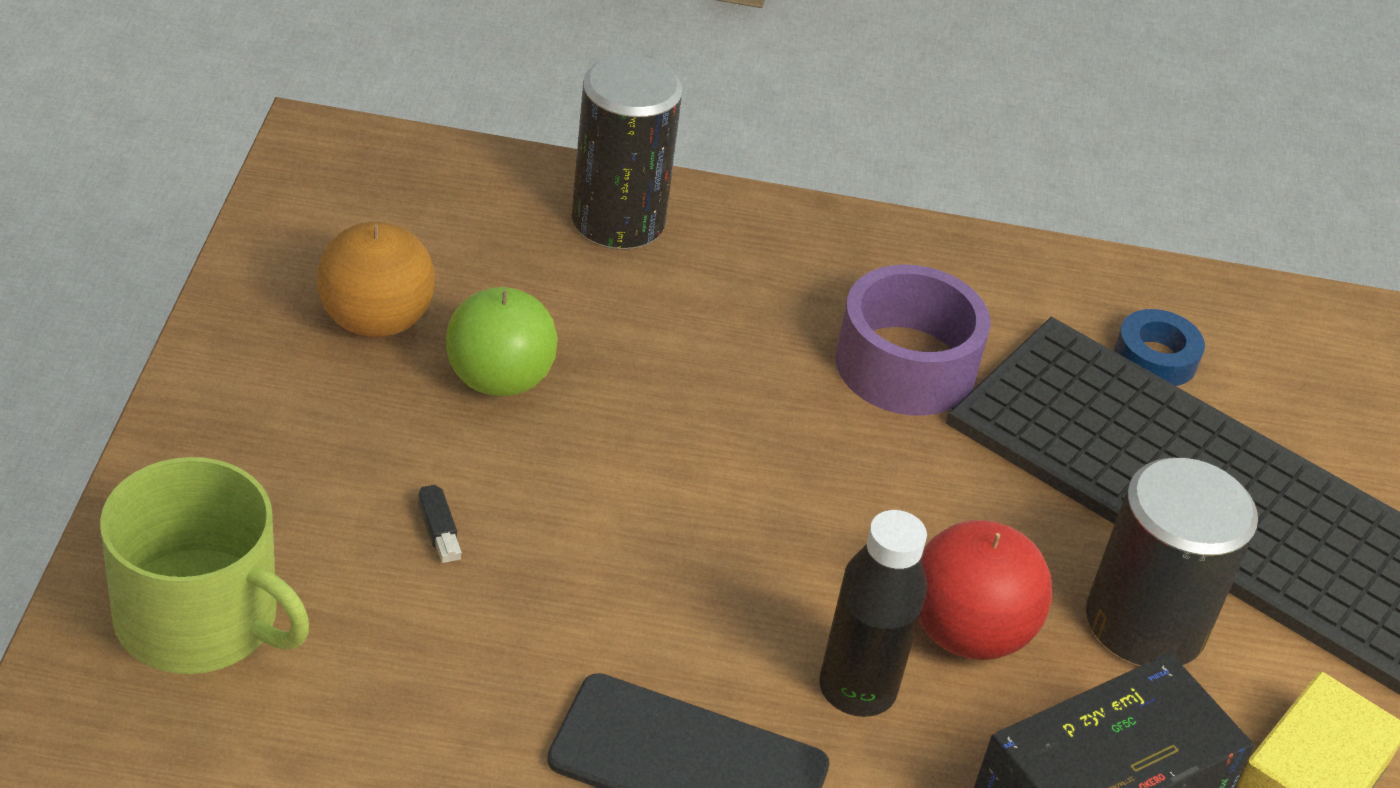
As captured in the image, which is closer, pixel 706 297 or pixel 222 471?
pixel 222 471

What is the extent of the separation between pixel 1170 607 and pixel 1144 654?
0.044 meters

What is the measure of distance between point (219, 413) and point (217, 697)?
0.721ft

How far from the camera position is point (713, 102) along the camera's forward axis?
2.840 m

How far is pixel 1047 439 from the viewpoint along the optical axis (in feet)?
4.417

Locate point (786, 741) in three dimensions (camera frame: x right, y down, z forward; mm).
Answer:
(48, 192, 1163)

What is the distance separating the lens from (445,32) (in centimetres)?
288.7

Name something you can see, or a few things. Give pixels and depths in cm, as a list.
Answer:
- can (625, 151): 139.6 cm

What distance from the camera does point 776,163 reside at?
2759 mm

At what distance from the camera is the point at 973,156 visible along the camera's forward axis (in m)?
2.817

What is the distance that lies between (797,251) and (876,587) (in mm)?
410

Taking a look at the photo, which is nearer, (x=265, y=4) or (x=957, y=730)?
(x=957, y=730)

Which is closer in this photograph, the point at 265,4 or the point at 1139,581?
the point at 1139,581

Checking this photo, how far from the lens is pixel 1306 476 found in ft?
4.423

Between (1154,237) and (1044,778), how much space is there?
5.741 feet

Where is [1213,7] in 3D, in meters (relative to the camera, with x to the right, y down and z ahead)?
(0.767, -0.577, 3.149)

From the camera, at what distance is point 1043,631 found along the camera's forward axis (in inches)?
49.30

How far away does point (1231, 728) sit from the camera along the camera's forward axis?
3.670 feet
